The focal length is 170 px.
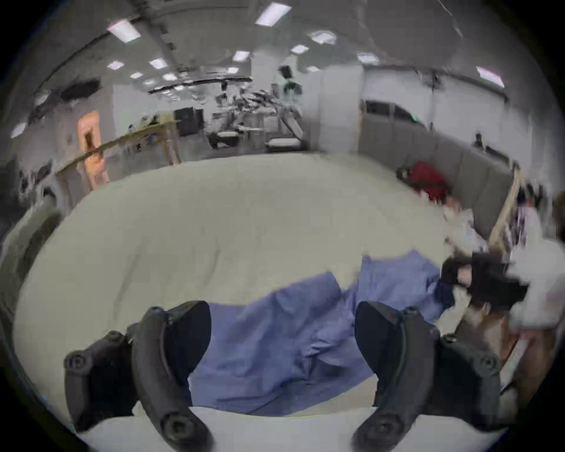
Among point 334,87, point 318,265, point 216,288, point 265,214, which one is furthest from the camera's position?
point 334,87

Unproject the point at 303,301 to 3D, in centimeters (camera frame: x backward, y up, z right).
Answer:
(-20.3, -9.8, 2.7)

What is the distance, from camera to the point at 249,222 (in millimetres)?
396

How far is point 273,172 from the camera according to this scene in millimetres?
709

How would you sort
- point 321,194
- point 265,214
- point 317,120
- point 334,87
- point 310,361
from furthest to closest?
point 317,120
point 334,87
point 321,194
point 265,214
point 310,361

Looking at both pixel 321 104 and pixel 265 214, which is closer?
pixel 265 214

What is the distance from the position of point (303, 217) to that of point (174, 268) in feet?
1.042

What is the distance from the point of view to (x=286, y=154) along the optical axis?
1007 mm

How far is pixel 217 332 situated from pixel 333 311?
6.20 inches

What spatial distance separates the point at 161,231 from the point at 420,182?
1.074 meters

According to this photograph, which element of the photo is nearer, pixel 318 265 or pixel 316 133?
pixel 318 265

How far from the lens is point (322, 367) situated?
5.91 inches

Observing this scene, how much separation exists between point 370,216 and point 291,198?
0.249m

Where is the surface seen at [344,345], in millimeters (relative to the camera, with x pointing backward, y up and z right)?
(-169, -151, 79)

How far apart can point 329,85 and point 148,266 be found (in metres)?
3.642

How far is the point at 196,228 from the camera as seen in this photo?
1.192 feet

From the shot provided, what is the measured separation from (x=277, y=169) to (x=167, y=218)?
20.38 inches

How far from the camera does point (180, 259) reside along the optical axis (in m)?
0.283

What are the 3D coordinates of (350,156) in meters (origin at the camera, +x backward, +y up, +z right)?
(-1.116, 0.520, 0.506)

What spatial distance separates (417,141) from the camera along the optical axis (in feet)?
2.257

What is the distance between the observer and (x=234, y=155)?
2827 millimetres

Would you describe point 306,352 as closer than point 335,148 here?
Yes

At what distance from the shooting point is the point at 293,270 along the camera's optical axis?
28.7 centimetres
